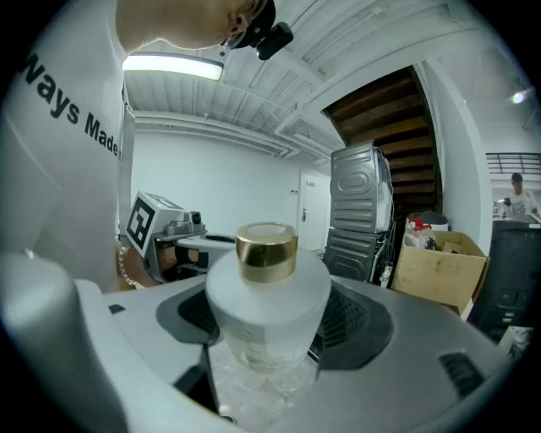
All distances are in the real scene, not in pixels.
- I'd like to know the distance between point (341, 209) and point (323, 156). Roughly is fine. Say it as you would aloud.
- One hundred eighty-three centimetres
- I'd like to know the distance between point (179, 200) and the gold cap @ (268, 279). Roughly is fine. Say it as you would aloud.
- Two hundred twenty-five centimetres
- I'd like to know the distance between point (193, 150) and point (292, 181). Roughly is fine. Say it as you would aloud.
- Two hundred seven centimetres
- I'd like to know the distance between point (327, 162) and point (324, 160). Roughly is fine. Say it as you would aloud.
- Fifteen centimetres
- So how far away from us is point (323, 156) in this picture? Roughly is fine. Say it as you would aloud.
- Two hundred fifty centimetres
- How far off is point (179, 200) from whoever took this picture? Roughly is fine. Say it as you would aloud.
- One hundred seventy-seven centimetres
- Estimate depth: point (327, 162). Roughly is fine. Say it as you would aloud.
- Two hundred eighty-four centimetres
